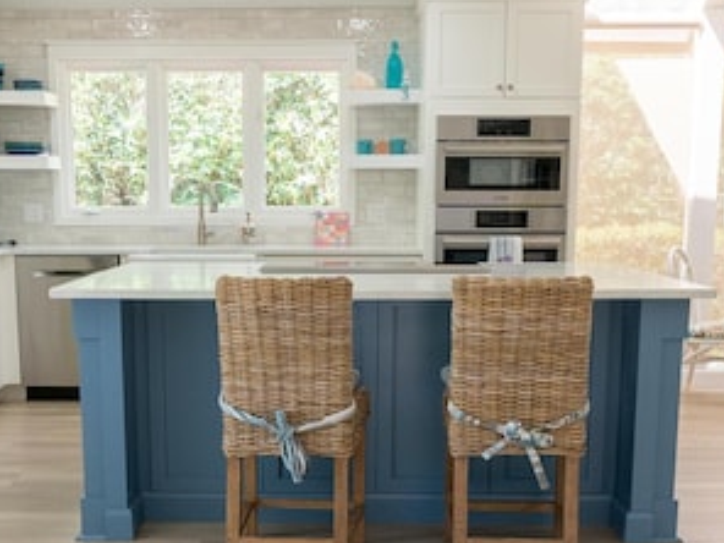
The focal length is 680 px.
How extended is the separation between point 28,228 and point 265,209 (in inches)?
63.3

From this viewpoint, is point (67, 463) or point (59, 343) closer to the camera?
point (67, 463)

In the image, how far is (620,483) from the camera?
2676 mm

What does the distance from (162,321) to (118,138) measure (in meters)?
2.44

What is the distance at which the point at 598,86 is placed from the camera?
445 centimetres

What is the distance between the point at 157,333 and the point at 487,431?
50.6 inches

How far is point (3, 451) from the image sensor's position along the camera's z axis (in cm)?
345

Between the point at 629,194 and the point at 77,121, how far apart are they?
12.4ft

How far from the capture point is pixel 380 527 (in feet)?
8.91

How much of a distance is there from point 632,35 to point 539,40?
2.95ft

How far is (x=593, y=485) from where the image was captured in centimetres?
275

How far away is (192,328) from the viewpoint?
8.59 feet

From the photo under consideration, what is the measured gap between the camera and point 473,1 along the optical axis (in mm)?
3893

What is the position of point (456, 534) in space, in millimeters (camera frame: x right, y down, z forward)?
(302, 828, 2258)

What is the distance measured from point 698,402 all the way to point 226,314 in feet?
10.9

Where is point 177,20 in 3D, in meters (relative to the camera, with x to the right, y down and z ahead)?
(-1.24, -1.69, 4.39)

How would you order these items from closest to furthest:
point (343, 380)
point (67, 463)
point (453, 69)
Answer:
point (343, 380) < point (67, 463) < point (453, 69)

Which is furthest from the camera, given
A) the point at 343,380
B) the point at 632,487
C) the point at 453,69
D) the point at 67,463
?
the point at 453,69

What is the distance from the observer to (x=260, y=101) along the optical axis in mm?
4519

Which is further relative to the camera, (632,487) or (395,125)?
(395,125)

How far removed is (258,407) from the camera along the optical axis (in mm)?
2162

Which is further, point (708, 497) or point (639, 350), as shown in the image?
point (708, 497)

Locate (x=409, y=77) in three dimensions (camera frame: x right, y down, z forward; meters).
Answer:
(0.32, -1.31, 4.41)
